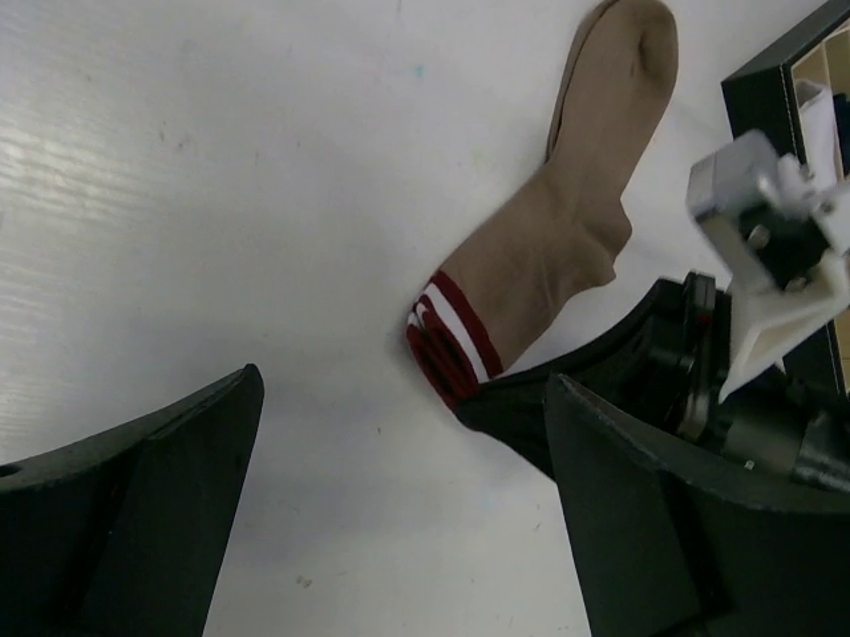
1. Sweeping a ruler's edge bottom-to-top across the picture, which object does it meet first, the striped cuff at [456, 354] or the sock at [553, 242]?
the striped cuff
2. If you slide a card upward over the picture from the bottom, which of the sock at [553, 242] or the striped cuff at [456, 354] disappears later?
the sock
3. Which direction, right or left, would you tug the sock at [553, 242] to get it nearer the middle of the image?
left
